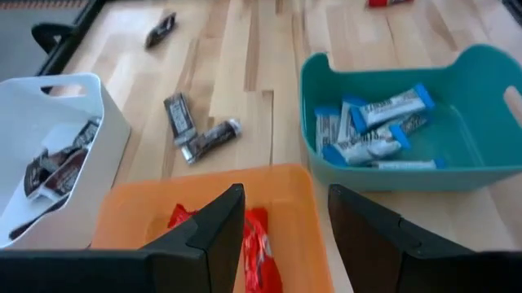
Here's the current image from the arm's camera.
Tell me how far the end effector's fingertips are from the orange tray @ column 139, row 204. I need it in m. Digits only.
0.195
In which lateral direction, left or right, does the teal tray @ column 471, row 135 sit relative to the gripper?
right
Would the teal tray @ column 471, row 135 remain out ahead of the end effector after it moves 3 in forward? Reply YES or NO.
YES.
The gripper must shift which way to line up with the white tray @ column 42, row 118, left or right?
left
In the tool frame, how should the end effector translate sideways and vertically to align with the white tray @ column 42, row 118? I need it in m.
0.305 to the left and 0.025 down
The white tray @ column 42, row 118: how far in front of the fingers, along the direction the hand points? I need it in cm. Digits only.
24.3
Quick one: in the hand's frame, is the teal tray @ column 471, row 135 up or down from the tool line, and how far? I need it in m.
0.029 down
